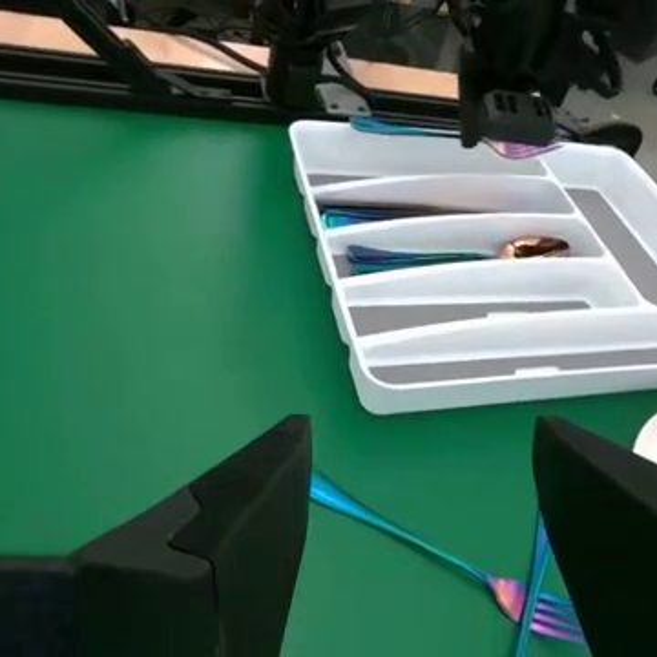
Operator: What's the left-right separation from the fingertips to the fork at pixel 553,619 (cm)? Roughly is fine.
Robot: 9 cm to the right.
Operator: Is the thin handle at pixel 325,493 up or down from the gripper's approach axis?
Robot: Down.
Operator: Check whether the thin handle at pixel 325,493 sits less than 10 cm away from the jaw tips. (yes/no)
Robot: No.
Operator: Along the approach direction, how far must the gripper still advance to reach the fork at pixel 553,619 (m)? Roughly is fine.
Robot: Around 0.16 m.
